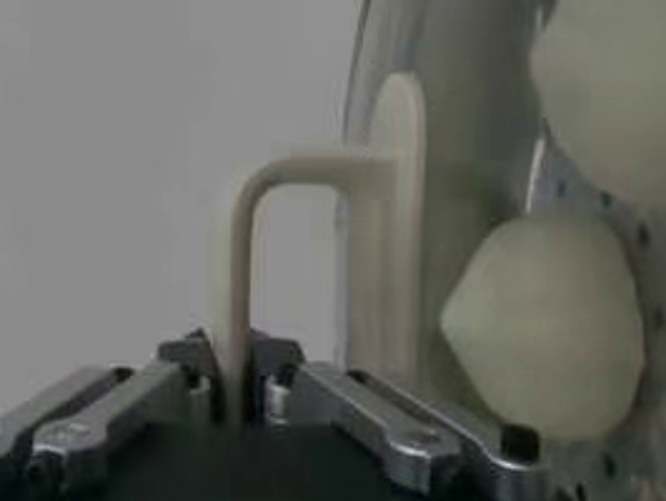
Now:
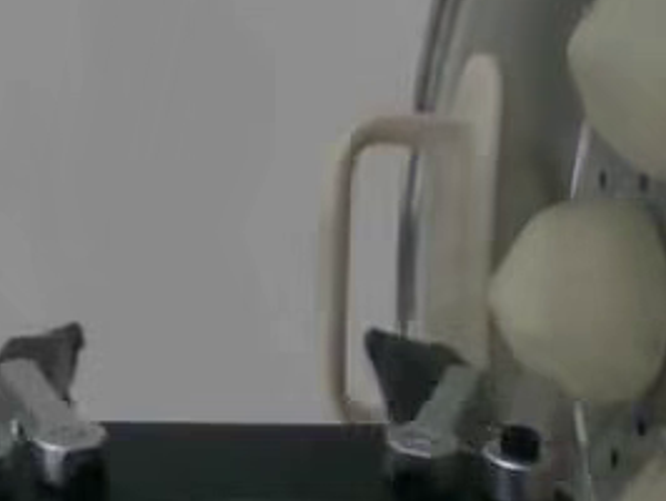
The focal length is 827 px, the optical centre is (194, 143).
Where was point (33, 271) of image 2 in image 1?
out of view
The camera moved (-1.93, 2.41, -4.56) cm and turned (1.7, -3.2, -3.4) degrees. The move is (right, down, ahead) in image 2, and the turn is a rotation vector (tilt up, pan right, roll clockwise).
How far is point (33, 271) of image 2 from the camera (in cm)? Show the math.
Match in image 1: out of view, so can't triangulate
Estimated depth: about 57.4 cm
